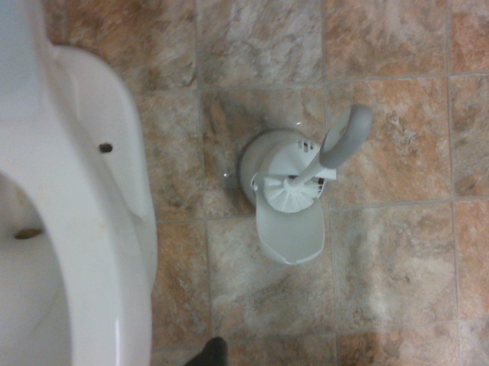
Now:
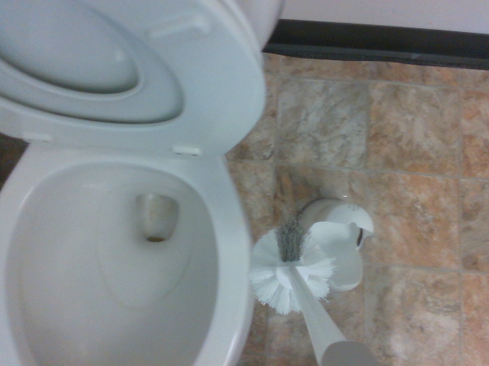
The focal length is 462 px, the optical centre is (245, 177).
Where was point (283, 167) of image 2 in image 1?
[211, 94]
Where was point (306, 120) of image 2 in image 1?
[234, 21]
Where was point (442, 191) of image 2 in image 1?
[427, 96]
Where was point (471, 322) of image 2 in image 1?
[468, 261]
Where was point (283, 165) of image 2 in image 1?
[212, 91]
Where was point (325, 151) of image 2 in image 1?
[268, 63]
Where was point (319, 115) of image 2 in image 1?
[252, 11]
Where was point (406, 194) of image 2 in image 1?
[378, 107]
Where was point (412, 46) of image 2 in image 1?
out of view
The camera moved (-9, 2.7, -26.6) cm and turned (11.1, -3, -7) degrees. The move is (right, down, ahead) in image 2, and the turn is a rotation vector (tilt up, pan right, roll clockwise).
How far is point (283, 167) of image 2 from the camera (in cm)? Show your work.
In image 1: (211, 94)
Lens distortion: small
Without the rotation = (211, 94) rotated by (-11.1, 3, 7) degrees = (240, 182)
Disparity in x = 240 - 283 = -43 px
Pixels from centre = 240 - 245 = -5 px
Depth = (focal length · move right - pixels from centre · move ahead) / disparity = (462 · (-9) - (-5) · (-26.6)) / (-43) = (-4158 - 133) / (-43) = -4291 / (-43) = 99.8 cm
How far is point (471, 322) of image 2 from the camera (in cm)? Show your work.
In image 1: (468, 261)
Lens distortion: small
Without the rotation = (468, 261) rotated by (-11.1, 3, 7) degrees = (495, 393)
Disparity in y = 393 - 322 = 71 px
Pixels from centre = 393 - 177 = 216 px
Depth = (focal length · move down - pixels from centre · move ahead) / disparity = (462 · 2.7 - 216 · (-26.6)) / 71 = (1247.4 - (-5745.6)) / 71 = 6993 / 71 = 98.5 cm
